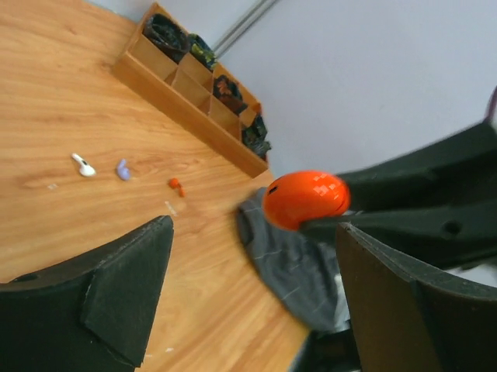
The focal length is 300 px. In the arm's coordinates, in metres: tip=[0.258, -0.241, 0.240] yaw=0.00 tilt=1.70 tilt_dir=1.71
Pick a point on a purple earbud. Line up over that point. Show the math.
Purple earbud: pixel (123, 172)
Going straight down, the gripper lands at: (44, 350)
Gap right in the image ≈ -0.021 m, after correcting for the viewing angle (in raw pixels, the point is right of the landing spot)
Gap up in the image ≈ 0.212 m
Image right, in the arm's axes = (cos(yaw), sin(yaw)) = (cos(0.00), sin(0.00)) = (1.000, 0.000)
Image up, in the arm's axes = (-sin(yaw), cos(yaw)) = (0.000, 1.000)
Move = gap right × image right + gap up × image up = -0.021 × (1.000, 0.000) + 0.212 × (0.000, 1.000) = (-0.021, 0.212) m
Goal = tip + move = (0.258, -0.241) + (-0.021, 0.212) = (0.237, -0.029) m
Distance to move = √((-0.021)² + 0.212²) = 0.213 m
Lined up before the move (within 0.02 m)? 0.213 ≥ 0.02, so no
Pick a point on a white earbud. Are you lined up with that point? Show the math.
White earbud: pixel (87, 170)
Going straight down, the gripper lands at: (44, 350)
Gap right in the image ≈ -0.056 m, after correcting for the viewing angle (in raw pixels, the point is right of the landing spot)
Gap up in the image ≈ 0.181 m
Image right, in the arm's axes = (cos(yaw), sin(yaw)) = (cos(0.00), sin(0.00)) = (1.000, 0.000)
Image up, in the arm's axes = (-sin(yaw), cos(yaw)) = (0.000, 1.000)
Move = gap right × image right + gap up × image up = -0.056 × (1.000, 0.000) + 0.181 × (0.000, 1.000) = (-0.056, 0.181) m
Goal = tip + move = (0.258, -0.241) + (-0.056, 0.181) = (0.202, -0.060) m
Distance to move = √((-0.056)² + 0.181²) = 0.189 m
Lined up (within 0.02 m)? 0.189 ≥ 0.02, so no
